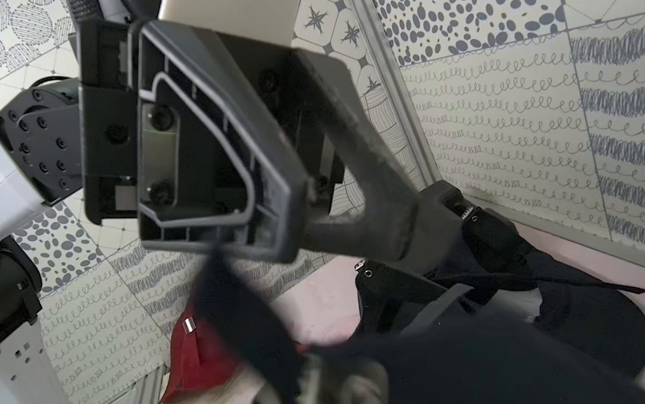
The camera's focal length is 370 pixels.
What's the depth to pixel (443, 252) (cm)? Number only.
55.0
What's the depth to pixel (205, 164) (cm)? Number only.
11.6
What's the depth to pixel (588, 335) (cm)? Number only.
39.6
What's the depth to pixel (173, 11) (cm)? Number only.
12.4
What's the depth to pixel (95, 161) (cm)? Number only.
12.8
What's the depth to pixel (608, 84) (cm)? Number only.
43.4
